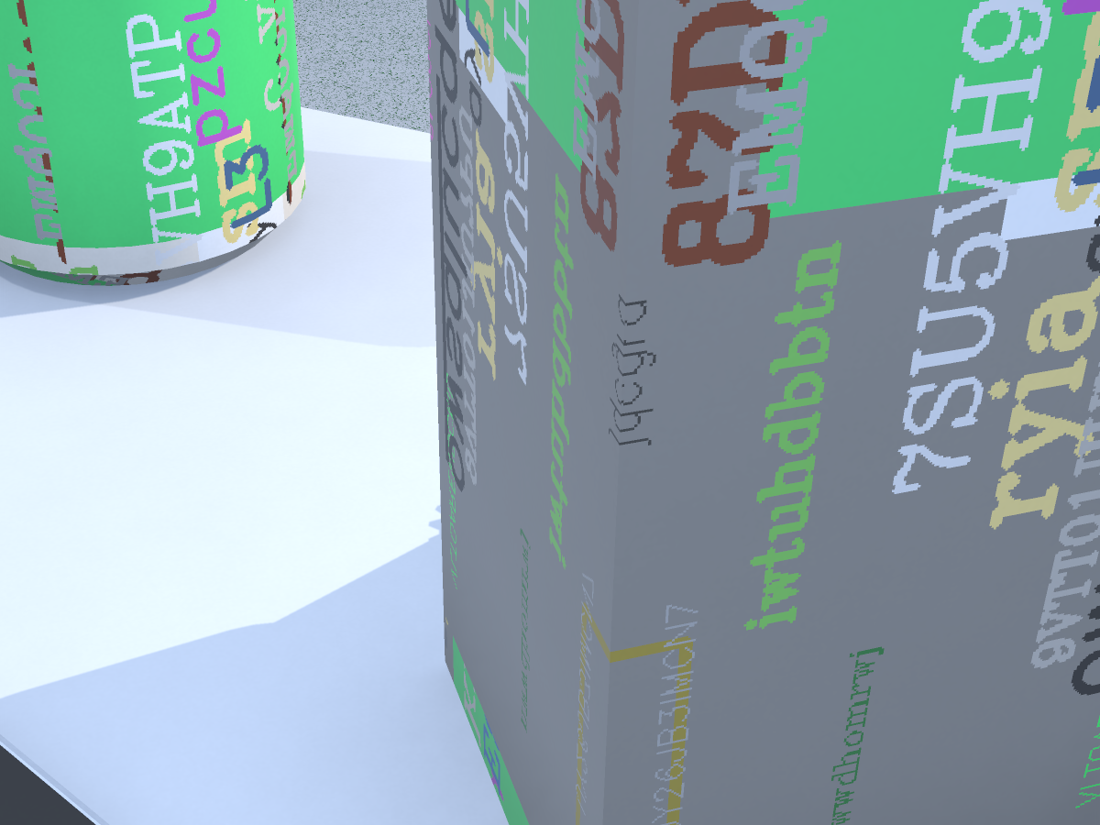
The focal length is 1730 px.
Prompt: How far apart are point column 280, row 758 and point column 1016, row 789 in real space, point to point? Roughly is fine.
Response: About 4 in apart.

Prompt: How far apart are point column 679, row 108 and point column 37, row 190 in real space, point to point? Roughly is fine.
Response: About 9 in apart.

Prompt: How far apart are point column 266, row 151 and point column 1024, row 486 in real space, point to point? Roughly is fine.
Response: About 9 in apart.

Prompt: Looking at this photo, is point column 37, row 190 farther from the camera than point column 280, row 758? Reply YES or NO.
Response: YES

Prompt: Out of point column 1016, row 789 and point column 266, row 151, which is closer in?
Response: Point column 1016, row 789, I think.

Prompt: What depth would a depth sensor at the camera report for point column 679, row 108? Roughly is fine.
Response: 6 in or so.

